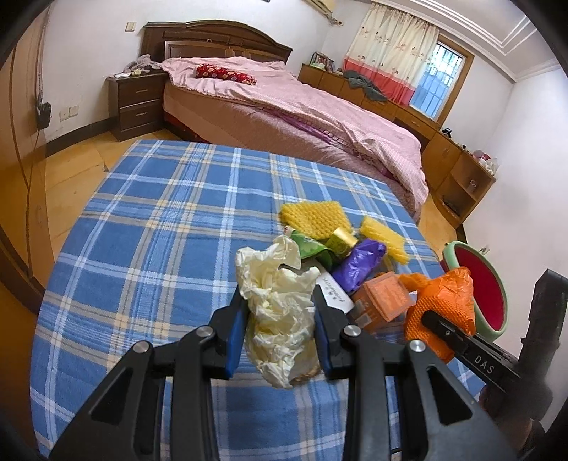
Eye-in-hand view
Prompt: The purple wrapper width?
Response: 1 inch.

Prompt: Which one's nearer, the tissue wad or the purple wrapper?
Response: The tissue wad.

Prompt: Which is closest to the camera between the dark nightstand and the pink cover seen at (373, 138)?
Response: The pink cover.

